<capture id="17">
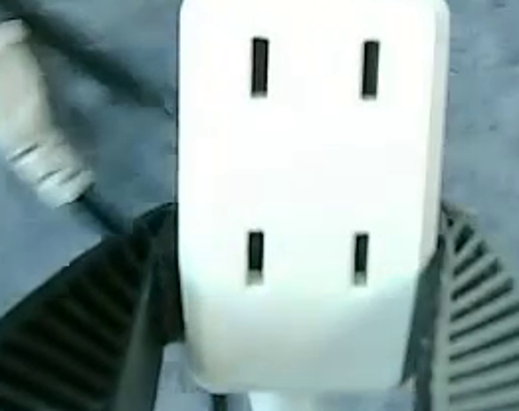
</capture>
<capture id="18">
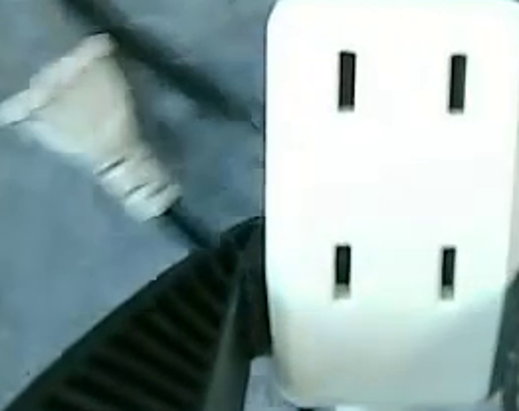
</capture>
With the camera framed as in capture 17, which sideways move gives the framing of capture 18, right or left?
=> left
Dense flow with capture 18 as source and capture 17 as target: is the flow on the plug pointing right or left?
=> left
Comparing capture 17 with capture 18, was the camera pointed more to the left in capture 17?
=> no
